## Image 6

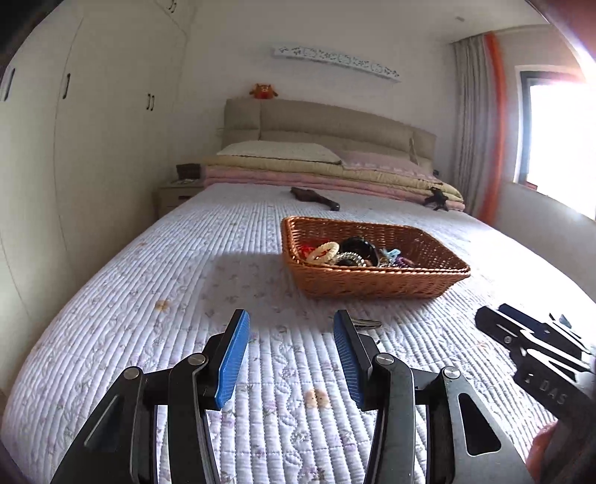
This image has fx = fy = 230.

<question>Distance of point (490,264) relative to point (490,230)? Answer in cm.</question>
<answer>78.1</answer>
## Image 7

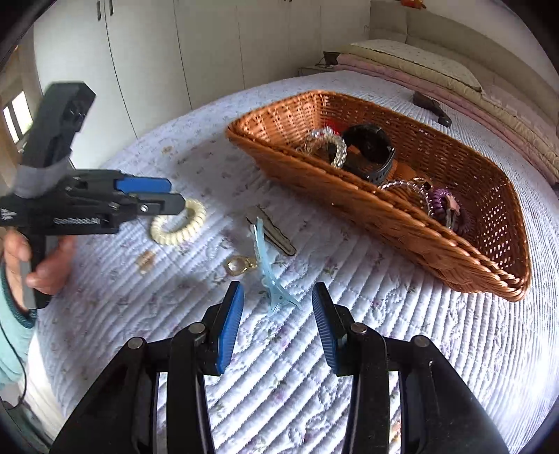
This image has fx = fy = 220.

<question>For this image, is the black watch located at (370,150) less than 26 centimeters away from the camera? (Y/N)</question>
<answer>Y</answer>
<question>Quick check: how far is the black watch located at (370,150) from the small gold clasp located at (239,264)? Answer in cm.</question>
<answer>16.4</answer>
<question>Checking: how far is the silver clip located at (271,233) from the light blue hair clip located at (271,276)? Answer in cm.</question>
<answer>3.7</answer>
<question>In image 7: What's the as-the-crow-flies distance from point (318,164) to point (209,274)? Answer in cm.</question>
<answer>11.1</answer>
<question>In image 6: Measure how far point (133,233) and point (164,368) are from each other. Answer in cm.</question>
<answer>150.7</answer>
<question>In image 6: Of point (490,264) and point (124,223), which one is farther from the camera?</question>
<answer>point (124,223)</answer>
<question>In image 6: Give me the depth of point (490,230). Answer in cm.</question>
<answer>96.7</answer>
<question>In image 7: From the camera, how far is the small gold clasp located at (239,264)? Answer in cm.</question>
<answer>16.0</answer>
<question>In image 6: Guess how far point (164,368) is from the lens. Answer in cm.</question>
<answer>17.0</answer>
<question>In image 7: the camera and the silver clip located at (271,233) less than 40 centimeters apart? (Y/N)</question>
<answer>Y</answer>
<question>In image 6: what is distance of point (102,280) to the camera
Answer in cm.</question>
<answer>26.6</answer>
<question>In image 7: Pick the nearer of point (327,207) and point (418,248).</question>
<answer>point (418,248)</answer>
